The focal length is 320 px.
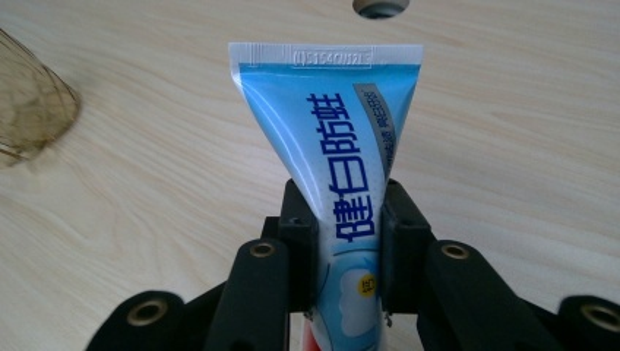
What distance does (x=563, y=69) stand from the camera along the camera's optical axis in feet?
0.692

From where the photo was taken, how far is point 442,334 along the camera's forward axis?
0.202 ft

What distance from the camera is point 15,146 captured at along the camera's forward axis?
24.4cm

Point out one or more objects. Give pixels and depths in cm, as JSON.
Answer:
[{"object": "toothpaste tube", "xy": [344, 146], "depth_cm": 8.5}]

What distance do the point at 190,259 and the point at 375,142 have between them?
0.521ft

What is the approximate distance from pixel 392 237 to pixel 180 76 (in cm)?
26.6

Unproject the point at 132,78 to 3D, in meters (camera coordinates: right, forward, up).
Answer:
(-0.164, 0.293, 0.090)

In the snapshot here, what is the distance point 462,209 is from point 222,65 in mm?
222

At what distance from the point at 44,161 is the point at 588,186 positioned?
1.272 feet

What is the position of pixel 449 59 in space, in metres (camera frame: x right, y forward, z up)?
(0.103, 0.233, 0.086)

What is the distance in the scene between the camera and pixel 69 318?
0.648 ft

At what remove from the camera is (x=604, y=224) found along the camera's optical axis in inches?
6.48

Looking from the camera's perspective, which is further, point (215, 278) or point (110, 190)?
point (110, 190)

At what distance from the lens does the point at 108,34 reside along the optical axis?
333 millimetres

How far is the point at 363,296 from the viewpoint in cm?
8.1

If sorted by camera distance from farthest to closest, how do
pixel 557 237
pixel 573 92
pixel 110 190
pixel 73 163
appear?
pixel 73 163 → pixel 110 190 → pixel 573 92 → pixel 557 237

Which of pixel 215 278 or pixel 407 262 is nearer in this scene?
pixel 407 262

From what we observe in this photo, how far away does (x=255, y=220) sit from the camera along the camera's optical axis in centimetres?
20.4
